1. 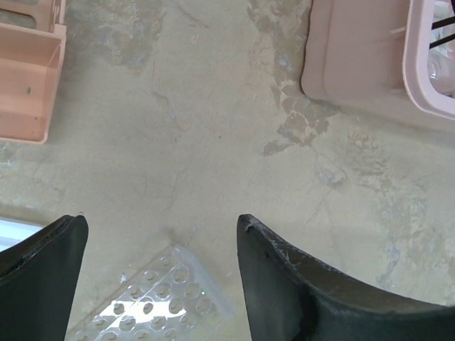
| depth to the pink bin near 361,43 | 0.316 m. |
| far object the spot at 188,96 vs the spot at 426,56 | The spot at 188,96. |
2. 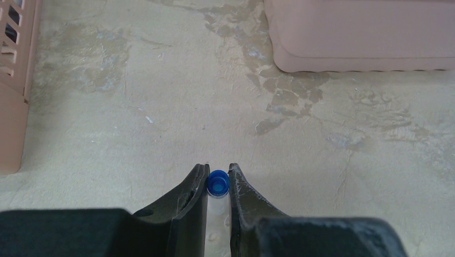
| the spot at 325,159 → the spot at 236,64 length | 0.138 m. |
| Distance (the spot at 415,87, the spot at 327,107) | 0.125 m. |
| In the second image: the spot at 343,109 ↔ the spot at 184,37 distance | 0.195 m. |
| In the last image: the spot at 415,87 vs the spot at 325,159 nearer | The spot at 325,159. |
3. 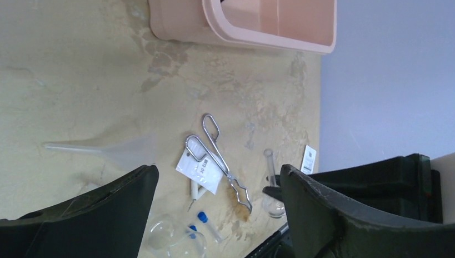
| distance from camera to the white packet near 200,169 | 0.383 m. |
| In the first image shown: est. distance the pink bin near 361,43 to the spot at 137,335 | 0.315 m. |
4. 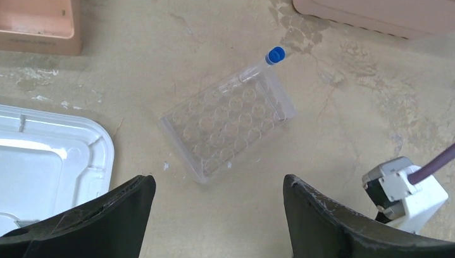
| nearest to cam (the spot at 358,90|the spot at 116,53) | The spot at 116,53. |
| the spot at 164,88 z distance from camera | 0.290 m. |
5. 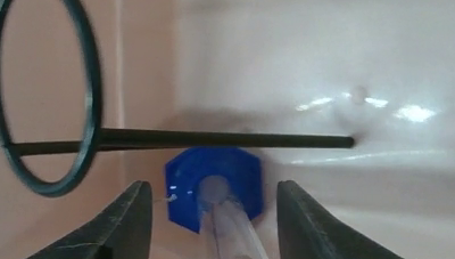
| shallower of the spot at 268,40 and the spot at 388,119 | The spot at 388,119. |
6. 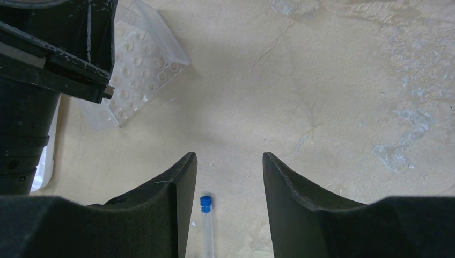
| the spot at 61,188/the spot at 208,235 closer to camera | The spot at 208,235. |
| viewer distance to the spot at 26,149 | 0.145 m. |
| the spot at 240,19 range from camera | 0.237 m. |
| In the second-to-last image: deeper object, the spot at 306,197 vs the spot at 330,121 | The spot at 330,121. |
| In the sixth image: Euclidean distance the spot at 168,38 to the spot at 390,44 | 0.221 m. |
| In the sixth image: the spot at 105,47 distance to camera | 0.191 m. |
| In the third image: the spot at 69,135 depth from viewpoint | 0.258 m. |
